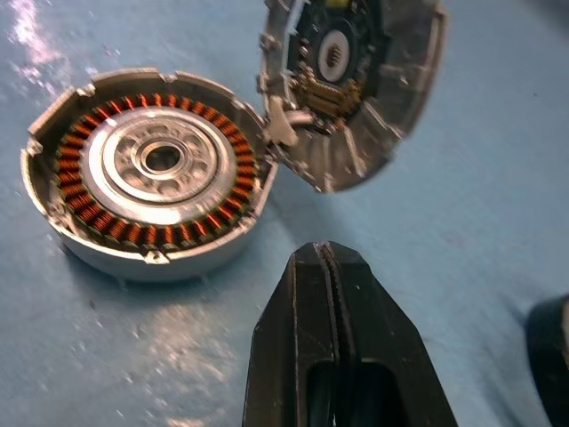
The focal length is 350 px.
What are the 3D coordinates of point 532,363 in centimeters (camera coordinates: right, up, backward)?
(11.9, -7.0, -16.4)

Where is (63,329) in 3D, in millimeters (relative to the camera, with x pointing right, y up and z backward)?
(-81, -43, -129)

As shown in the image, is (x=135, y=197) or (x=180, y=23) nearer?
(x=135, y=197)

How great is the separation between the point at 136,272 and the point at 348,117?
0.315 feet

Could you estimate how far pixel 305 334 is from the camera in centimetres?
6.3

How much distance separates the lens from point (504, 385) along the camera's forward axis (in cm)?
15.8

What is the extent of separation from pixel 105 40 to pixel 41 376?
18.9cm

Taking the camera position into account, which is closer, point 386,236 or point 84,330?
point 84,330

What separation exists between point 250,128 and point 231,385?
0.363 feet

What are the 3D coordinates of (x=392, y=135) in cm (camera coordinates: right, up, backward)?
(3.3, 2.3, -10.5)

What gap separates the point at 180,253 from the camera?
5.05 inches

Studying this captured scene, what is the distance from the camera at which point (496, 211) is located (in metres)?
0.22

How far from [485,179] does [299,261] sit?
0.654ft

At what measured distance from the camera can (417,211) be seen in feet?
0.66

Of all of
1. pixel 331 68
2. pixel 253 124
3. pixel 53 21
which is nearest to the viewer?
pixel 331 68

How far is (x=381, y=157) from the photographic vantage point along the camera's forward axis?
0.11 m

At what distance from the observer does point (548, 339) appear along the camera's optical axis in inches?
6.26

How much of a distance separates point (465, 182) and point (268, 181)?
14.3 centimetres

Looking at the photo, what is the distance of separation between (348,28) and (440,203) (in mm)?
127

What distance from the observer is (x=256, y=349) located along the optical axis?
6.6cm

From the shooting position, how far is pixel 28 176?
0.12m

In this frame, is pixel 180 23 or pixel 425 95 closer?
pixel 425 95

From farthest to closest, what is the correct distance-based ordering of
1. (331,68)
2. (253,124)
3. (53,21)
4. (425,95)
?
(53,21)
(253,124)
(331,68)
(425,95)
